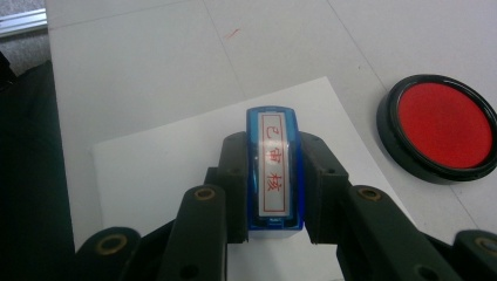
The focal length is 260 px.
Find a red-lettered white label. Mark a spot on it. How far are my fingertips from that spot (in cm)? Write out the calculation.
Where the fingertips would meet: at (268, 154), depth ≈ 11.2 cm
Red-lettered white label: at (273, 143), depth ≈ 8.8 cm
Forward = object depth - fingertip depth = 8.8 - 11.2 = -2.4 cm
Right of the fingertips ≈ 0.0 cm
Down from the fingertips ≈ -0.5 cm
Distance = √(forward² + right² + down²) = √((-2.4)² + 0.0² + (-0.5)²) = 2.5 cm
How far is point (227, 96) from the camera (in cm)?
16.0
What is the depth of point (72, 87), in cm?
15.4
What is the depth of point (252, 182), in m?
0.085
